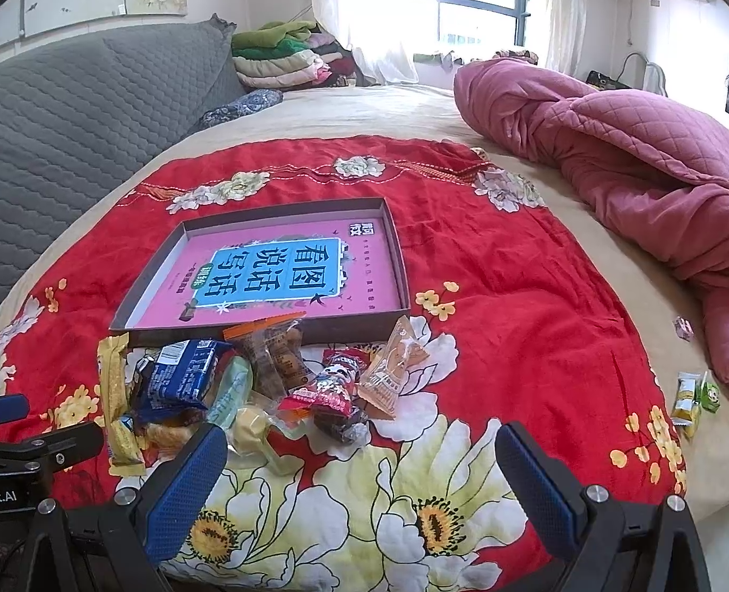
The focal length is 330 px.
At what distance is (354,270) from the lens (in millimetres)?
356

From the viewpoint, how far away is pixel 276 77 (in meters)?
1.56

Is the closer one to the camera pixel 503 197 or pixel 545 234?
pixel 545 234

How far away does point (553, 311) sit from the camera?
0.986 ft

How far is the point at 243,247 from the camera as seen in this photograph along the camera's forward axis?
1.328ft

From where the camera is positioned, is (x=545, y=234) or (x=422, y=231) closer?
(x=422, y=231)

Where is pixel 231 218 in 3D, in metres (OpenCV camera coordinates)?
(-0.189, -0.115, 0.433)

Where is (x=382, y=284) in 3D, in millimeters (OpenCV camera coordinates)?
(18, -12, 334)

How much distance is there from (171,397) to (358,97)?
1424 millimetres

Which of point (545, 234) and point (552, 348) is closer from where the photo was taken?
point (552, 348)

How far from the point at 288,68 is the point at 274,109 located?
2.135 feet

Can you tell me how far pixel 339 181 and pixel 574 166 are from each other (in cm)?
51.5

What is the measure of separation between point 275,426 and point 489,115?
2.605 ft

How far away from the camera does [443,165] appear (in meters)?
0.56

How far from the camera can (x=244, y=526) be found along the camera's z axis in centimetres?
15.8

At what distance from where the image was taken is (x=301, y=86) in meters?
1.62

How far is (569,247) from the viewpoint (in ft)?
1.27
